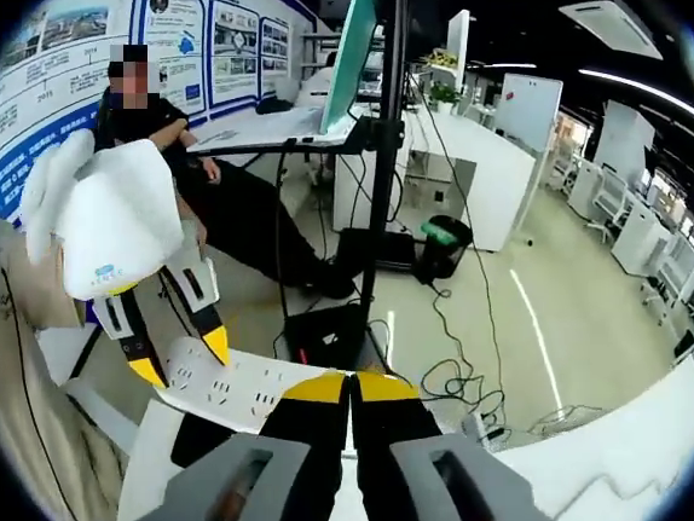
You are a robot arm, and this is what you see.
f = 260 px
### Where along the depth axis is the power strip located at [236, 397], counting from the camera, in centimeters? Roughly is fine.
18 centimeters

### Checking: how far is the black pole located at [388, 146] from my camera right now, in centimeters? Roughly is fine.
47 centimeters

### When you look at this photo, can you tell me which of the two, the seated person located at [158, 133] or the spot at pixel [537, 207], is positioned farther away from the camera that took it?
the spot at pixel [537, 207]

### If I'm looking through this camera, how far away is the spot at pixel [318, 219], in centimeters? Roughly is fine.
188 centimeters

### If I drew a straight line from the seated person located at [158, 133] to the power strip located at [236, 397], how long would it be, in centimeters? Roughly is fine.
117 centimeters

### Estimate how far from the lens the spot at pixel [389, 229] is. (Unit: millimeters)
1723 millimeters

